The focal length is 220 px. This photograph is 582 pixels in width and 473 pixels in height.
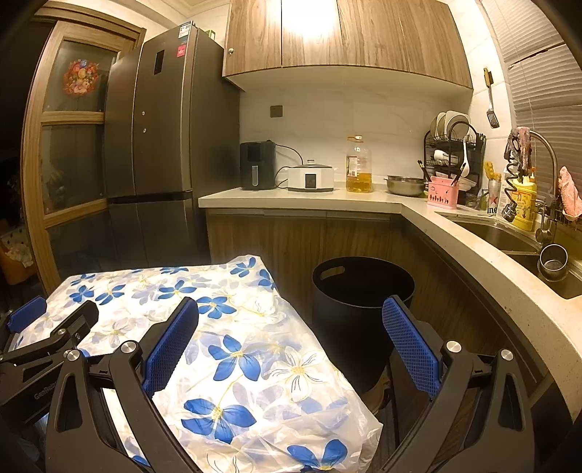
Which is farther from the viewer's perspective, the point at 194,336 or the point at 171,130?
the point at 171,130

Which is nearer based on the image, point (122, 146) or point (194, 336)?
point (194, 336)

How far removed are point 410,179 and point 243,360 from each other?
1.262 meters

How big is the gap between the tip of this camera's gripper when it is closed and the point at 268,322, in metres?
0.330

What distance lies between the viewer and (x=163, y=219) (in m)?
1.025

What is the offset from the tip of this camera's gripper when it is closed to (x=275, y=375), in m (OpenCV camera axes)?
(-0.022, 0.175, 0.171)

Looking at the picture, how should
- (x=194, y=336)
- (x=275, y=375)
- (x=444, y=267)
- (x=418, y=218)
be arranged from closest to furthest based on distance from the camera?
1. (x=275, y=375)
2. (x=194, y=336)
3. (x=444, y=267)
4. (x=418, y=218)

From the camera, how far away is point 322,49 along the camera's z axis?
91.3 cm

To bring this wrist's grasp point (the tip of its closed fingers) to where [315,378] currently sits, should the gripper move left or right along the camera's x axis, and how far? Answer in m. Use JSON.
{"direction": "right", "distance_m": 0.038}

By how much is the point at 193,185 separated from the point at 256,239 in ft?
1.392

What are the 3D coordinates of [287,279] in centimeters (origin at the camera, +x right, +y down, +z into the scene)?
(-1.1, 21.3, 114.3)

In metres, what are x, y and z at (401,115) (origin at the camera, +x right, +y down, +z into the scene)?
(0.774, -0.846, 1.241)

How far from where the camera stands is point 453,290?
445mm

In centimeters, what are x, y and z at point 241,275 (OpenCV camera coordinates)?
(-14.1, 11.0, 65.0)

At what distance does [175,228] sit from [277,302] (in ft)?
2.597

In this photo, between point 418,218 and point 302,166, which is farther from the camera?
point 302,166

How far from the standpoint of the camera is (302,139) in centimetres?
143.5

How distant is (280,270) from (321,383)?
856 mm

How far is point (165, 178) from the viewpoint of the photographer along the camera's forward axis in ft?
3.126

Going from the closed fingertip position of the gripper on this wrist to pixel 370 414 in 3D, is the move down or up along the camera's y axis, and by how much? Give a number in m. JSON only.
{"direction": "down", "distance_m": 0.207}

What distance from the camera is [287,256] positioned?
1.102m

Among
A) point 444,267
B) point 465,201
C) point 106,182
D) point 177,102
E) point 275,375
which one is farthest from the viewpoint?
point 106,182

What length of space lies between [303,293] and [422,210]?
0.709 m

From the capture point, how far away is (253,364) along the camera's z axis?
12.67 inches

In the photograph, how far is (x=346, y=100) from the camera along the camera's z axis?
50.86 inches

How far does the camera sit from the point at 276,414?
0.774ft

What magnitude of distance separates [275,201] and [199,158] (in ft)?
1.562
